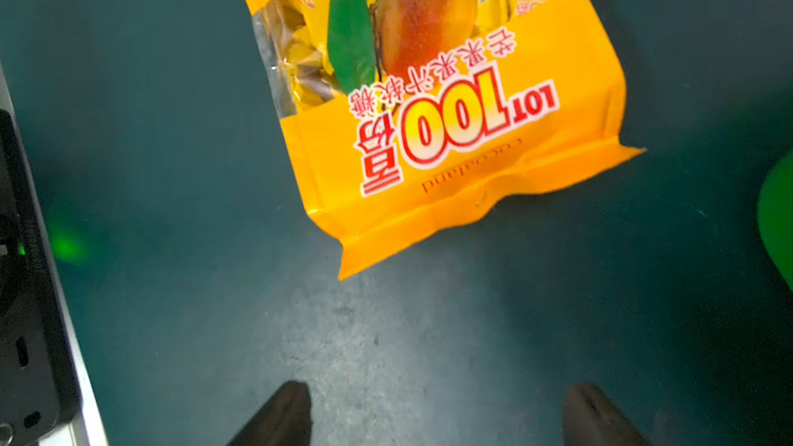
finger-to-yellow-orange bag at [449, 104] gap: 10.3 cm
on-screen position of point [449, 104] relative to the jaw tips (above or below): above
